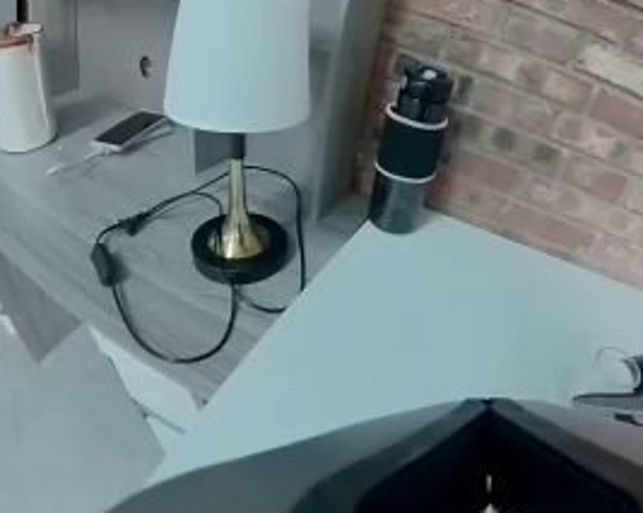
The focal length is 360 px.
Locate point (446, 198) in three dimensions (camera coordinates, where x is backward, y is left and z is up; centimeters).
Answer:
(-61.8, -21.6, 10.3)

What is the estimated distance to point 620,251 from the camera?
48.4 centimetres

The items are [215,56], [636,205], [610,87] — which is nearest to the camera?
[215,56]

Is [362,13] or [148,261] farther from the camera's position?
[148,261]

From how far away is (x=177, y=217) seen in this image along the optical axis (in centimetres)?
59.7

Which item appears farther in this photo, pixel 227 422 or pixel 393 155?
pixel 393 155

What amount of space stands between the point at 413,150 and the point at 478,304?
23.4 cm

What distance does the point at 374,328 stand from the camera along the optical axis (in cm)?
43.6

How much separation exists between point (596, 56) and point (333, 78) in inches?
14.84

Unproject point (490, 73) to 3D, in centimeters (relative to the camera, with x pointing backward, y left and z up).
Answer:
(-46.7, -23.4, 28.1)

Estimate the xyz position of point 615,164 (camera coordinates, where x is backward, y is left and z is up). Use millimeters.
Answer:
(-421, -440, 143)

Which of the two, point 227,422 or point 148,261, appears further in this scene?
point 148,261

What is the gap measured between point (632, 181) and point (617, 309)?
22.2cm

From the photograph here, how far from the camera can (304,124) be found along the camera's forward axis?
64.3 centimetres

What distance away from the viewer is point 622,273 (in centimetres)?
50.1

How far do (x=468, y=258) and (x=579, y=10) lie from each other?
0.417 m

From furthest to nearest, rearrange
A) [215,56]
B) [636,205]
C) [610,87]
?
1. [636,205]
2. [610,87]
3. [215,56]

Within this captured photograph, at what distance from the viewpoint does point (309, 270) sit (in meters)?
0.532

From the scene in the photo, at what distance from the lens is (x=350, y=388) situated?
0.376 m

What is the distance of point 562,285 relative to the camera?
0.503 metres

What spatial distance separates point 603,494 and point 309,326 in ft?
1.293

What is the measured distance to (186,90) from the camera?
0.346 meters

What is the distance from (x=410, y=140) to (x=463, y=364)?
299 mm
